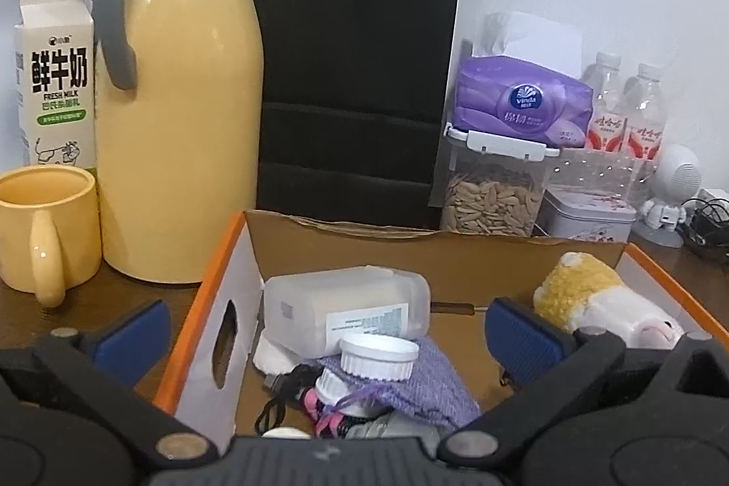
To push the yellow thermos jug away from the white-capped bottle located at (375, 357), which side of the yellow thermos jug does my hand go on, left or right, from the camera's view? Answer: Right
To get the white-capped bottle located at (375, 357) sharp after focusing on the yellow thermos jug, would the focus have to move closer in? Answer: Yes
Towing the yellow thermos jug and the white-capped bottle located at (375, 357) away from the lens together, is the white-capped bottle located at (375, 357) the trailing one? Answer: Yes
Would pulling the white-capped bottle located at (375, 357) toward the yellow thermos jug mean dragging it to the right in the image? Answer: No
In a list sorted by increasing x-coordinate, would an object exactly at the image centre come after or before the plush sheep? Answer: Before
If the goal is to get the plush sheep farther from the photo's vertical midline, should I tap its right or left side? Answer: Left
